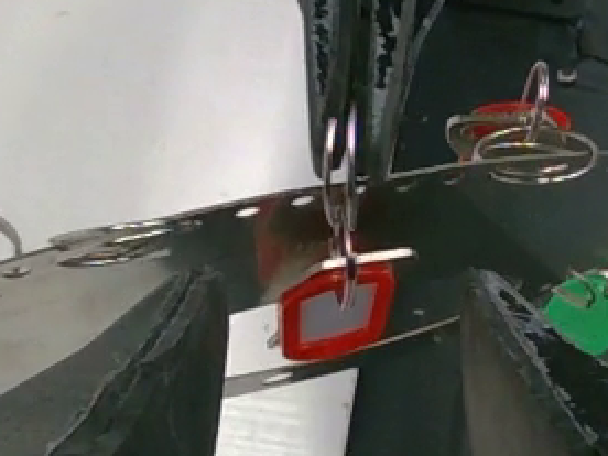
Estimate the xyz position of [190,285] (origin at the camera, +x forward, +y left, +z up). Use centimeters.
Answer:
(13.5, 1.6, -0.8)

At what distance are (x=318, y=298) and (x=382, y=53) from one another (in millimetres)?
49

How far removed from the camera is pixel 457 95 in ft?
1.452

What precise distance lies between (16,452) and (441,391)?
331mm

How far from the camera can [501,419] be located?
0.108m

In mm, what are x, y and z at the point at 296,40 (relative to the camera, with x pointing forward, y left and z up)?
(451, 3, 89)

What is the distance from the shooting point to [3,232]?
0.398 metres

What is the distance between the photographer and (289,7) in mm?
457

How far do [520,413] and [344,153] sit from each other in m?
0.069

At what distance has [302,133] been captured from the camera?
437 millimetres

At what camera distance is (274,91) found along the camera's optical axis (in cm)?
44.3

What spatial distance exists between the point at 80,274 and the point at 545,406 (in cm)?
10.0

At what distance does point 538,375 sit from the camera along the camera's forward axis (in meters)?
0.098

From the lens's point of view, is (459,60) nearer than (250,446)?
No

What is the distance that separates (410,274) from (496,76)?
288mm

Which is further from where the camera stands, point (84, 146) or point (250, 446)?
point (84, 146)

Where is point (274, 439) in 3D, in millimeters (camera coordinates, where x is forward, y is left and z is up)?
(392, 11, -85)

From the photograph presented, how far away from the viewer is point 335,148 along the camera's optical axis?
0.154 metres

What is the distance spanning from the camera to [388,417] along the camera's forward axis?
0.394 metres

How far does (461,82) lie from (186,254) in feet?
0.990
